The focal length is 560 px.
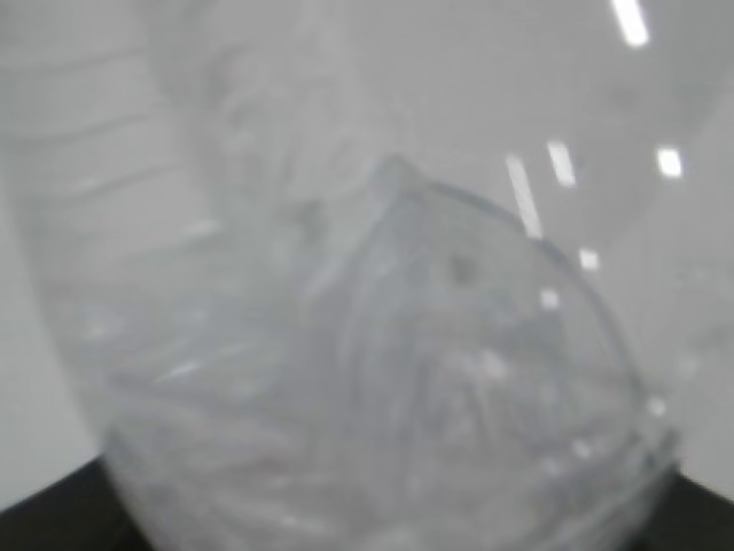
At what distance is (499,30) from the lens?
344mm

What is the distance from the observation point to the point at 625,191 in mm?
311

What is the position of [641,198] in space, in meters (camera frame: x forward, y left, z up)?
(0.310, -0.149, 0.031)

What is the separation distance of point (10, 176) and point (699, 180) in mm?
394

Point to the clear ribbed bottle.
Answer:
[380,344]

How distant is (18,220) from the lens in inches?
13.27

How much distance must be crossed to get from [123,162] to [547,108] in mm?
248

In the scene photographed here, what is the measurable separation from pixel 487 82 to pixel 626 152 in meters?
0.088

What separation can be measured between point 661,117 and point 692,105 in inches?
0.75

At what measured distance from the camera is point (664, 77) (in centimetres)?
32.7

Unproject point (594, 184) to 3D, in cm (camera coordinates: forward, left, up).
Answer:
(31.4, -12.5, 3.9)

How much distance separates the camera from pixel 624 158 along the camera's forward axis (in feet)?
1.038

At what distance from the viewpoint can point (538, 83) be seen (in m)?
0.332

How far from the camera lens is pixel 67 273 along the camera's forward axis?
1.025 feet

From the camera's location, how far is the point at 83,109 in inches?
13.36
